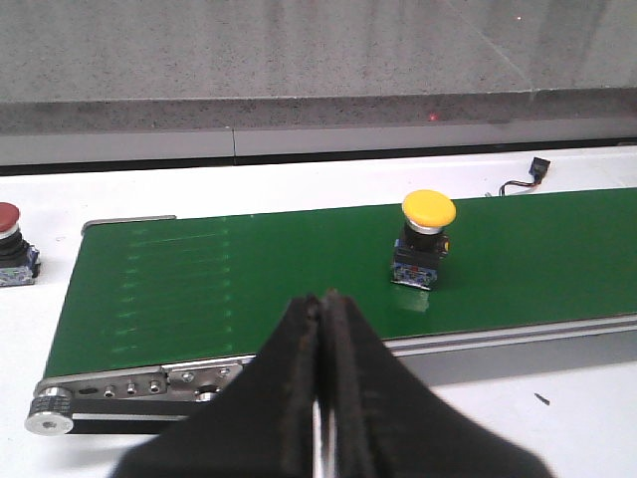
Which way must the yellow button at <428, 208> move to be centred horizontally in the photo, right or left?
=> left
For the yellow button at <428, 208> to end up at the red button at <10, 213>, does it shift right or left?
=> left
Does the yellow button at <428, 208> have a width larger than 0.02m? Answer yes or no.
=> Yes.
